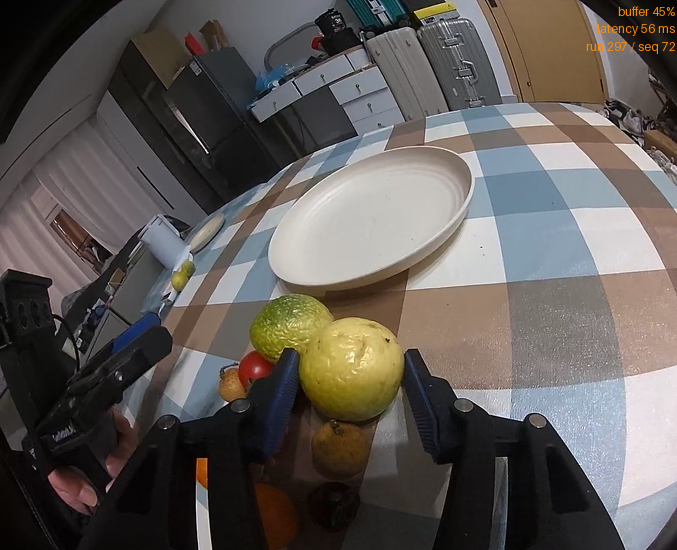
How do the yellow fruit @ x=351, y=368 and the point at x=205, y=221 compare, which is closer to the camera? The yellow fruit @ x=351, y=368.
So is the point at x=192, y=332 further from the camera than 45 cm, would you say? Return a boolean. False
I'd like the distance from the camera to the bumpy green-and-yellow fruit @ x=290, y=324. Approx. 13.6 cm.
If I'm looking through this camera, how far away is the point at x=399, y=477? Approx. 9.8 cm.
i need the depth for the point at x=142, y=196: Approx. 238.8 cm.
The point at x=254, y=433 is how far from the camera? Approx. 6.7 cm.
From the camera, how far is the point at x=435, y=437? Approx. 6.7 cm.
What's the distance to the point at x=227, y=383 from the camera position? Approx. 15.8 cm.
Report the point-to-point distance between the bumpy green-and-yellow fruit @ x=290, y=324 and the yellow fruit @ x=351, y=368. Approx. 5.2 cm.
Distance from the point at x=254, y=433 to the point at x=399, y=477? Approx. 7.5 cm.
